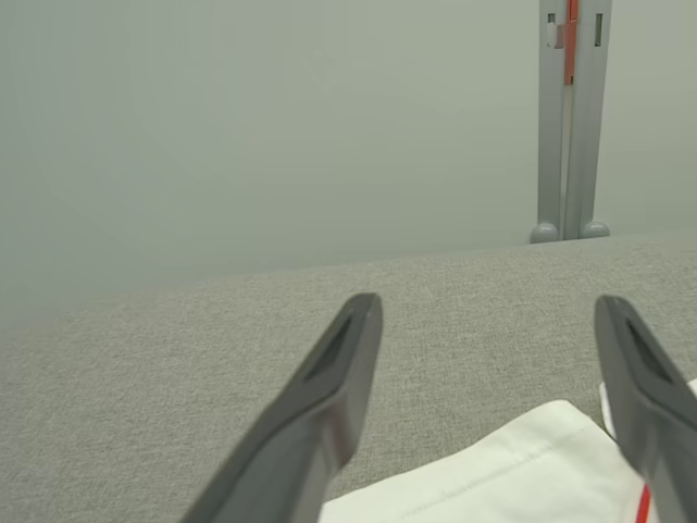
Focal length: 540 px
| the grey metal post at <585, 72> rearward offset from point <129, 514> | 35 cm |
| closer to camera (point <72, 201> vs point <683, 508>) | Point <683, 508> |
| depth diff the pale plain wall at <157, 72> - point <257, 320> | 30 cm |
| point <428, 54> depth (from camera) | 61 cm |
